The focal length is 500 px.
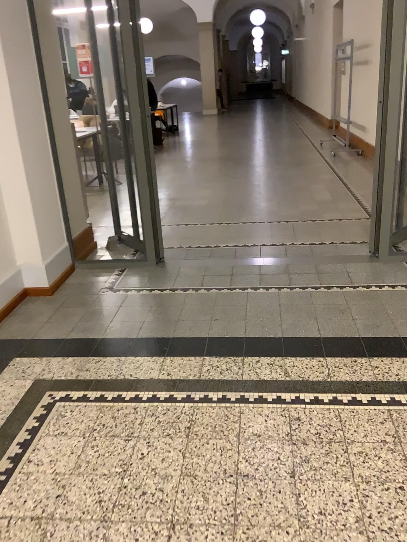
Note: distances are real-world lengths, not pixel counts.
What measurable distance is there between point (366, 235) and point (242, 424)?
2566 millimetres

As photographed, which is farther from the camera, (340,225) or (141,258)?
(340,225)

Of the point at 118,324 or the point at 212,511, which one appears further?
the point at 118,324

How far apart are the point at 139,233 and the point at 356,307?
188 cm

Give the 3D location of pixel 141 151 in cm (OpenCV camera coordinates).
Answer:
(-45, -87, 360)

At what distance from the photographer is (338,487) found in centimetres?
169

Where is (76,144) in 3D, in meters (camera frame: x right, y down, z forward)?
(-1.05, -1.05, 4.10)

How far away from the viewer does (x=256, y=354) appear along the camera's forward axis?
252 cm

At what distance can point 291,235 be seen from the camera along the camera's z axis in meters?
4.29

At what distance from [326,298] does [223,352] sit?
0.88 meters

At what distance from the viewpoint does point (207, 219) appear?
483cm

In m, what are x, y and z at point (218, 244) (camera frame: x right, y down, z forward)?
(0.13, -0.22, 4.18)

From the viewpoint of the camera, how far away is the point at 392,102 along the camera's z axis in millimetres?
3604

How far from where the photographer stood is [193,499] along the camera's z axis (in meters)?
1.68

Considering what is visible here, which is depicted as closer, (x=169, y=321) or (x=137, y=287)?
(x=169, y=321)

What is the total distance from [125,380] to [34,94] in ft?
6.67

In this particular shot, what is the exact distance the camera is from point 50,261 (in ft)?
11.4

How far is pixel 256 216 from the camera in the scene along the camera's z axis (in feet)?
15.8

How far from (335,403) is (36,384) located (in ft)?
4.53

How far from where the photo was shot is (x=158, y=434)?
2007 mm

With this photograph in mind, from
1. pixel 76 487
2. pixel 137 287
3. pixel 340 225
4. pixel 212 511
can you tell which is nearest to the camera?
pixel 212 511

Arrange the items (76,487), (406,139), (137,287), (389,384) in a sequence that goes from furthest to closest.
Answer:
(406,139)
(137,287)
(389,384)
(76,487)

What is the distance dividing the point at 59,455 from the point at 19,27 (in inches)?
103
